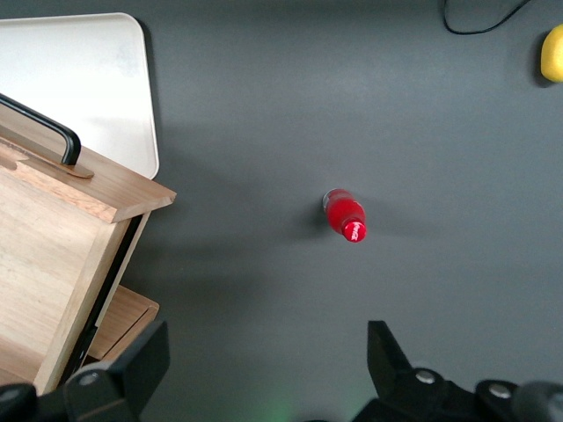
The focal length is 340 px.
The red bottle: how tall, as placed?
About 0.19 m.
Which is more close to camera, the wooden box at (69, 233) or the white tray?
The wooden box.
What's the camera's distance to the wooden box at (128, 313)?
About 0.58 m.
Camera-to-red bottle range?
About 0.44 m.
